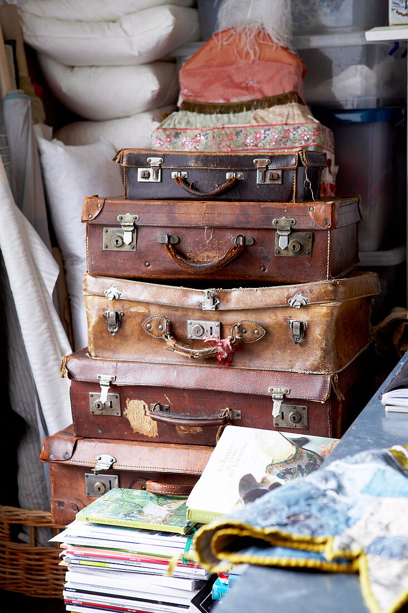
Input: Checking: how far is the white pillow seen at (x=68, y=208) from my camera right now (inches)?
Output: The depth is 94.4 inches.
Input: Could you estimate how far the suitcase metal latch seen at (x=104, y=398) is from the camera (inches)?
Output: It's about 80.1 inches away.
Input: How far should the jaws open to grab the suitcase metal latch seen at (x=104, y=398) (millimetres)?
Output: Around 62 millimetres, I'd say.
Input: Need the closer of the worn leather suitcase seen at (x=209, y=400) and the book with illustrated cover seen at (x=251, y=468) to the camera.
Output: Going with the book with illustrated cover.
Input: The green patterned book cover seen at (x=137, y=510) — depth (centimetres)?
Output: About 185.7 centimetres from the camera.
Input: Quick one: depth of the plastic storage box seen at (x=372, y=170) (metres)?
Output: About 2.397 metres from the camera.
